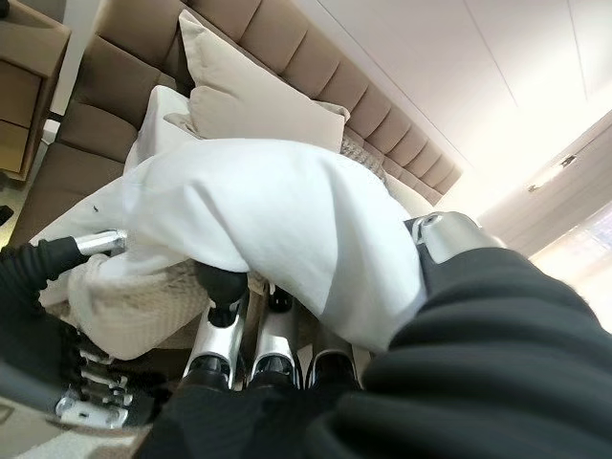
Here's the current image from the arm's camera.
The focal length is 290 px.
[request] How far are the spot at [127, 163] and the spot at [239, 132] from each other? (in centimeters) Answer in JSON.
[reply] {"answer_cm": 31.7}
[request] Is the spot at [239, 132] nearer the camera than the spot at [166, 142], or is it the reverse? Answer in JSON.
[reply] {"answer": "spot at [166, 142]"}
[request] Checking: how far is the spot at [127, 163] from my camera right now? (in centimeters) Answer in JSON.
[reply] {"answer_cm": 80.4}
